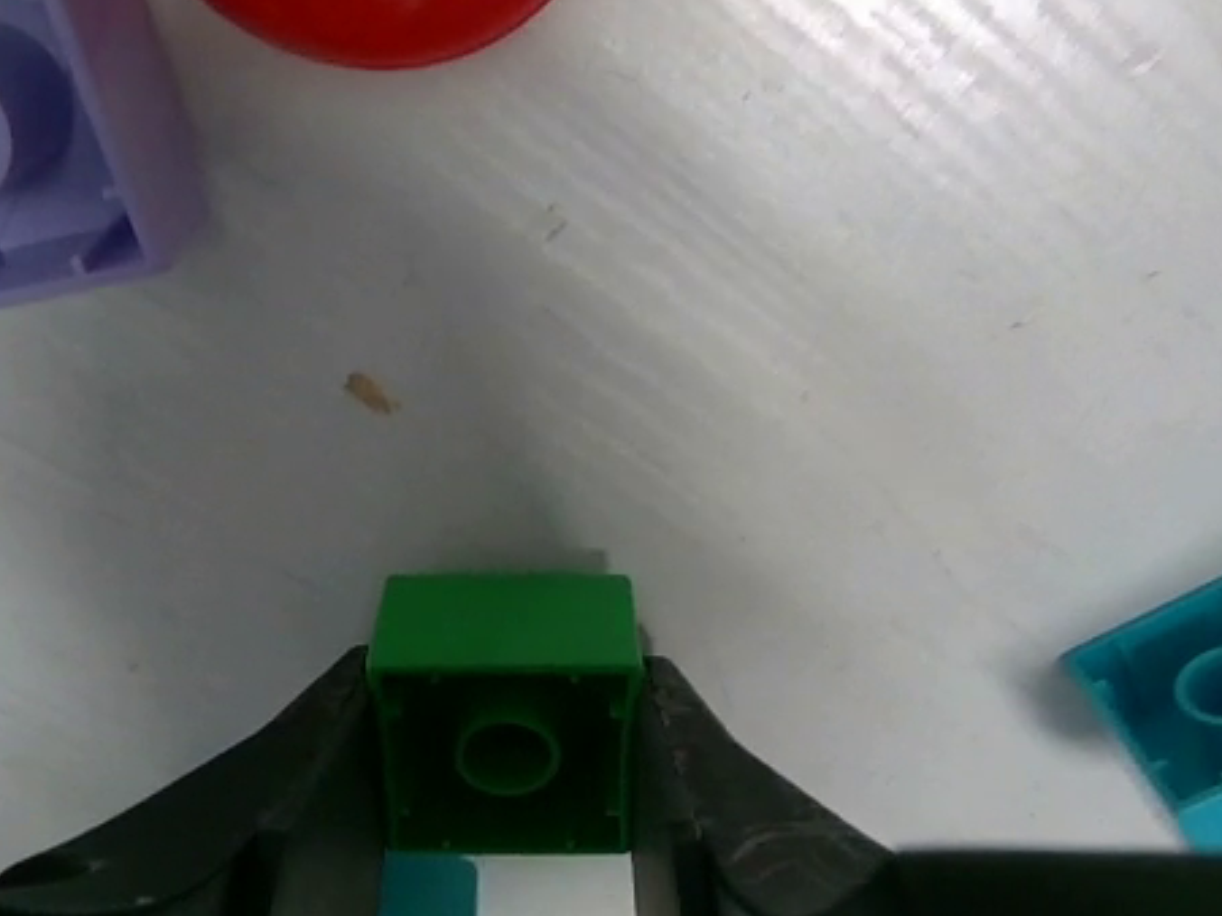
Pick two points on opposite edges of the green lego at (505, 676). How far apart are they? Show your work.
True size ≈ 3.5 cm
Opposite edges: (505, 575), (505, 852)
Apparent size = 852 − 575 = 277 px
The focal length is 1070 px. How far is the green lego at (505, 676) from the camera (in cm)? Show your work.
Distance = focal length × true size ÷ apparent size = 1070 × 3.5 ÷ 277 = 13.5 cm
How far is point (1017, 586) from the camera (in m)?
0.148
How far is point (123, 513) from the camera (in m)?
0.136
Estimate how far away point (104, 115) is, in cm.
9.0
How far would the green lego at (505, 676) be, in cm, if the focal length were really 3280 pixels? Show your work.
Distance = focal length × true size ÷ apparent size = 3280 × 3.5 ÷ 277 = 41.4 cm
